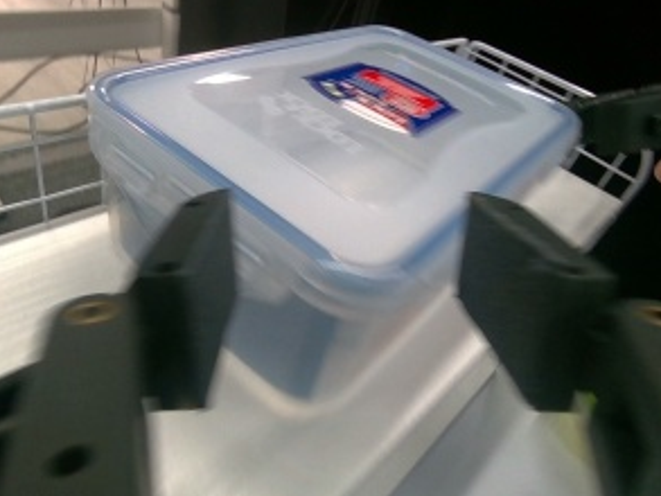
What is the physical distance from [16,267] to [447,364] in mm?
390

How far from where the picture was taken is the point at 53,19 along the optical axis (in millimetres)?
1356

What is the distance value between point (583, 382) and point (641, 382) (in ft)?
0.068

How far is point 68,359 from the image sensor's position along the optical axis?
0.206ft

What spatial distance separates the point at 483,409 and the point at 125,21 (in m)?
1.508

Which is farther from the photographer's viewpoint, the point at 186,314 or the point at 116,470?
the point at 186,314

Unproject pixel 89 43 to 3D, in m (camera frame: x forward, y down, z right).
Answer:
(1.440, -0.621, -0.734)

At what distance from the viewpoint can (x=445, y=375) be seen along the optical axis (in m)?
0.429

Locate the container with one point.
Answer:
(323, 129)

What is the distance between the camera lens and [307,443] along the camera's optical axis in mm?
349

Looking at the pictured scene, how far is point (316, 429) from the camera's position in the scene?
1.178ft

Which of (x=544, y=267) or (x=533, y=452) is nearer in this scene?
(x=544, y=267)

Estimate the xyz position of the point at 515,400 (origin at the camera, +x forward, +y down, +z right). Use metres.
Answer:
(0.446, 0.137, 0.166)

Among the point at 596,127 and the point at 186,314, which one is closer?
the point at 186,314

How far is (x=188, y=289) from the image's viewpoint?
0.261 ft

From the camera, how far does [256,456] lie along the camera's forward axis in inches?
13.07

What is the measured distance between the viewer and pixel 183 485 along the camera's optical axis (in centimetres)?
30.6

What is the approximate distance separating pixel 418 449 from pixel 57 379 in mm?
351
